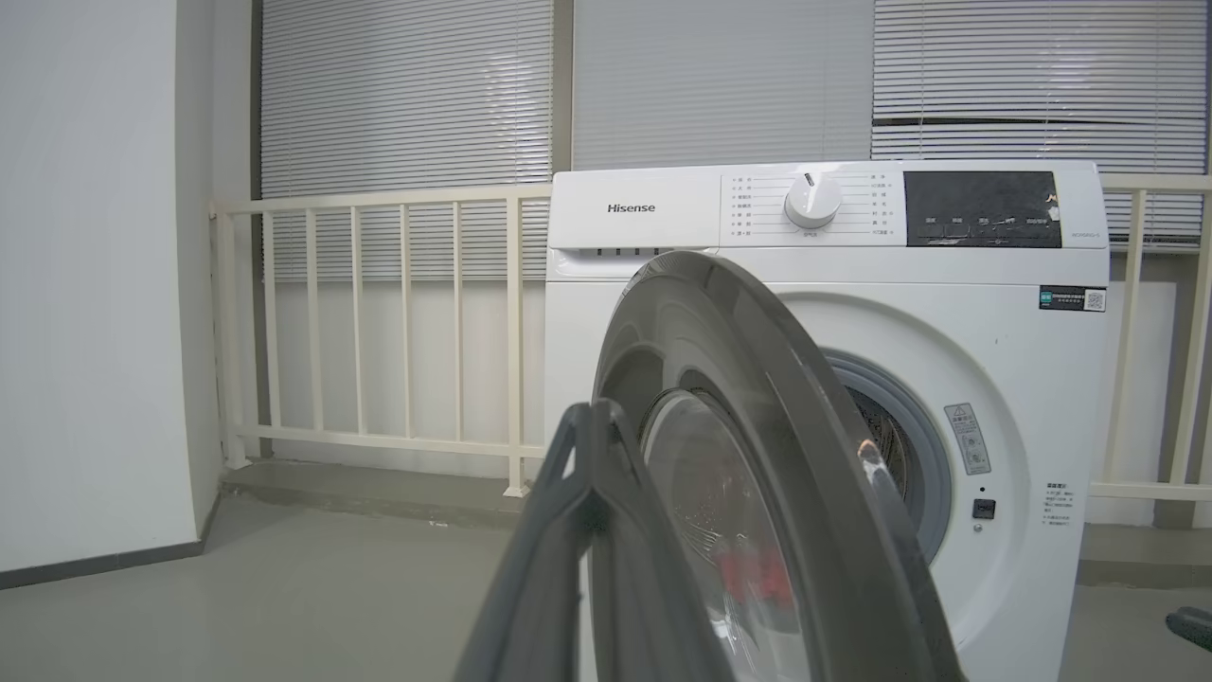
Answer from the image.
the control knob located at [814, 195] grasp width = 2.1 inches
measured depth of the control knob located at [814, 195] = 18.7 inches
